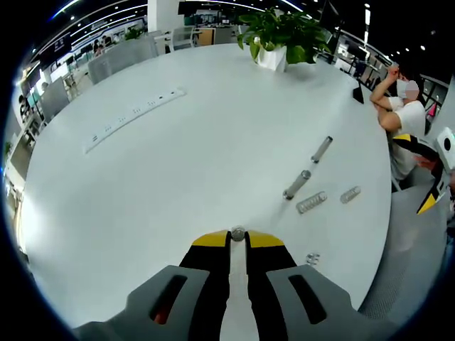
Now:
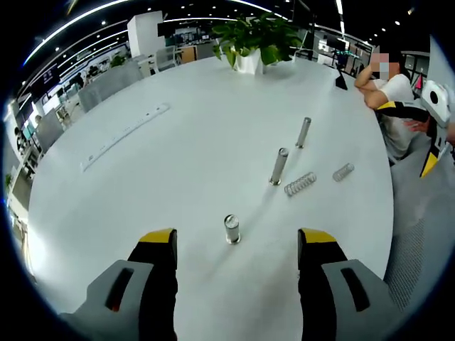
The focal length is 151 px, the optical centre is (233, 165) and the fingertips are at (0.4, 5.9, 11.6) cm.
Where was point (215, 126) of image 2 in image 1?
[233, 124]
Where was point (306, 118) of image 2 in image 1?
[328, 137]
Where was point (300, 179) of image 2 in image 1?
[312, 197]
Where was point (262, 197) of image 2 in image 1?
[274, 209]
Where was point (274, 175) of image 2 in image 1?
[290, 190]
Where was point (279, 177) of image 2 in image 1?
[294, 193]
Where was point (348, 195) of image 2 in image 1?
[350, 219]
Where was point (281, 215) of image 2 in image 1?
[288, 231]
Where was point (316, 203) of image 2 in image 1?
[321, 223]
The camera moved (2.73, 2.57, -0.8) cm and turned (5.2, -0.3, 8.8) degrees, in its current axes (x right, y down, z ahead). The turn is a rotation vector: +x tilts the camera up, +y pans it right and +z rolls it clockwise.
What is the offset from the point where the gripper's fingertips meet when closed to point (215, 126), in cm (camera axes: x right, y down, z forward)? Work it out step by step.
Same point in image 1: (233, 124)
Lens distortion: small
With the camera's turn undone = (233, 124) rotated by (-5.2, 0.3, -8.8) degrees = (229, 139)
Parallax in x = 229 - 215 = 14 px
Pixels from centre = 229 - 233 = -4 px
Depth = (focal length * move right - pixels from centre * move ahead) / parallax = (151 * 2.73 - (-4) * (-0.8)) / 14 = (412.23 - 3.2) / 14 = 409.03 / 14 = 29.2 cm
Right of the camera: about -3.6 cm
Down from the camera: about -7.8 cm
From the fingertips = (right, down, depth) - fingertips = (-3.6, -7.8, 29.2) - (0.4, 5.9, 11.6) = (-4.0, -13.7, 17.6) cm
Would the fingertips close on that exact spot? no
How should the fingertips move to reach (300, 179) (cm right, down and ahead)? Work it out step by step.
Same point in image 1: (312, 197)
Lens distortion: too large to triangulate
Depth: about 19.5 cm
Right of the camera: about 9.3 cm
Down from the camera: about 1.9 cm
From the fingertips = (right, down, depth) - fingertips = (9.3, 1.9, 19.5) - (0.4, 5.9, 11.6) = (8.9, -4.0, 7.9) cm
Would the fingertips close on that exact spot? no
